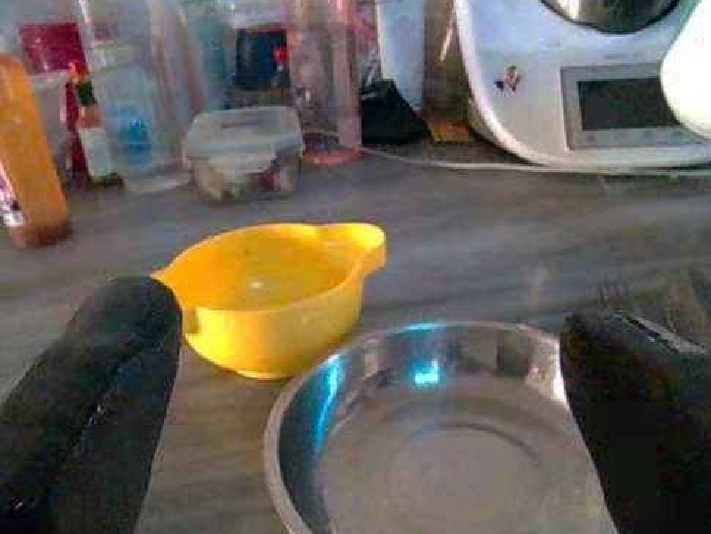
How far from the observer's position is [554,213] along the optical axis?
0.48 meters

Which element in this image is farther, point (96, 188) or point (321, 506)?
point (96, 188)

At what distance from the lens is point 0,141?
441mm

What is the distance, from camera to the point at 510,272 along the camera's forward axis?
397mm

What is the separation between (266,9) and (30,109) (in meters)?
0.34

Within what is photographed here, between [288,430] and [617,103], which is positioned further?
[617,103]

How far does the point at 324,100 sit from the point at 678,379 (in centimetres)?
58.6

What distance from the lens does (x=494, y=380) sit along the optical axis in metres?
0.28

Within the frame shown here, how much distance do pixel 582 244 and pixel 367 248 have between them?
186 mm

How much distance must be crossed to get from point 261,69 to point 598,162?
0.39 m

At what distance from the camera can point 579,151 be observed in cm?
52.6

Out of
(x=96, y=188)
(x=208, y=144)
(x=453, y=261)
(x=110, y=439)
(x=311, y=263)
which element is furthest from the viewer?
(x=96, y=188)

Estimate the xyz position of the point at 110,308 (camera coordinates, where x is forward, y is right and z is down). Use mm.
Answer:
(83, -35, 6)

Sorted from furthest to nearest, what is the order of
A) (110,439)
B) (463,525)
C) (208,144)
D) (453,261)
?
1. (208,144)
2. (453,261)
3. (463,525)
4. (110,439)

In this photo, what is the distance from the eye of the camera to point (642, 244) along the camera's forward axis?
1.390 ft

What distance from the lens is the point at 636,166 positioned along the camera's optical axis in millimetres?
524

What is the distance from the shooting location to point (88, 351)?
2.83 inches

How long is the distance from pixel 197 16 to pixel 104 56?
181 mm

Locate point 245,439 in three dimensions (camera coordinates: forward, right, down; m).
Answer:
(0.269, -0.051, 0.079)

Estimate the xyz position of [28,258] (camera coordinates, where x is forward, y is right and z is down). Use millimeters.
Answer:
(464, -264, -7)

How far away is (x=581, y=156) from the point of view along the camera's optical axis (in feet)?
1.72

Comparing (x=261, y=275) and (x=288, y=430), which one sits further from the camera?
(x=261, y=275)

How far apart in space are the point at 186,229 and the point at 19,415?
17.76 inches
